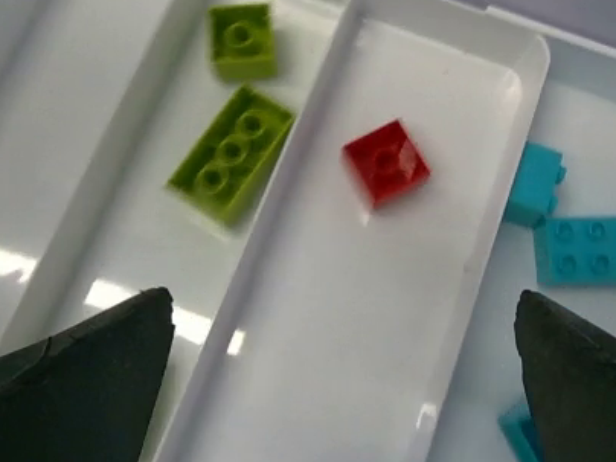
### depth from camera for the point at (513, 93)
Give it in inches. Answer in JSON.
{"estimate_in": 12.3}

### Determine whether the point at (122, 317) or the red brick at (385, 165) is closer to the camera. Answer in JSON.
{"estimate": "point at (122, 317)"}

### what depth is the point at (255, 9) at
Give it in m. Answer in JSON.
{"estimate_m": 0.303}

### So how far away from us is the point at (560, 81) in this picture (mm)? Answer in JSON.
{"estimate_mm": 312}

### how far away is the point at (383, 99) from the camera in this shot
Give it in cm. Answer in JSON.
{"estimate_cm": 31.3}

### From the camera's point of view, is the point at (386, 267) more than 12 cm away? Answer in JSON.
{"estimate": true}

